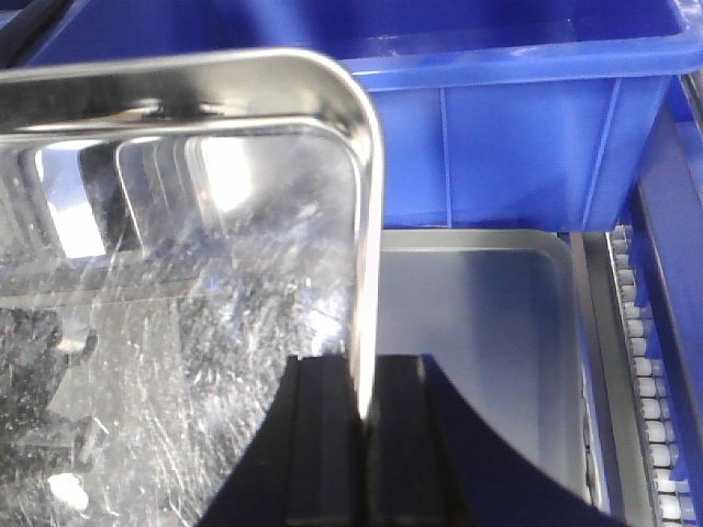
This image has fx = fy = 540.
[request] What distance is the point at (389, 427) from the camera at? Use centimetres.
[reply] approximately 9.4 cm
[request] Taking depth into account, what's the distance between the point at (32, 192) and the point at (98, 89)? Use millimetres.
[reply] approximately 57 mm
